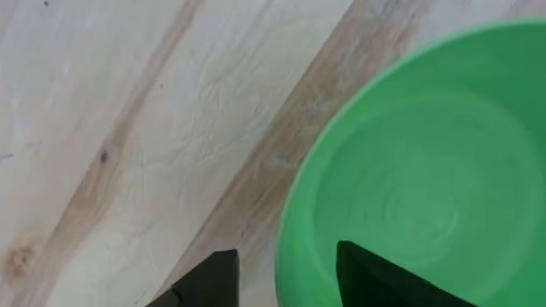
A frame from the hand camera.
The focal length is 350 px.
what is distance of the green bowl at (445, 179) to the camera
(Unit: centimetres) The z-distance from the camera to the green bowl is 13.9 cm.
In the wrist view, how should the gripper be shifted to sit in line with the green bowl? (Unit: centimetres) Centering the claw on the green bowl means moving it 6.7 cm right and 1.3 cm up.
